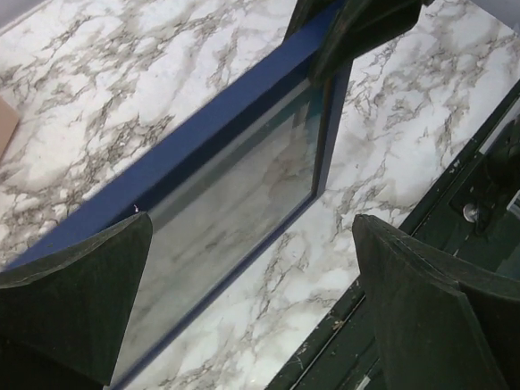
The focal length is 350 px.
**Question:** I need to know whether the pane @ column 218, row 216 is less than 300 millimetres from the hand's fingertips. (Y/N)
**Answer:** Y.

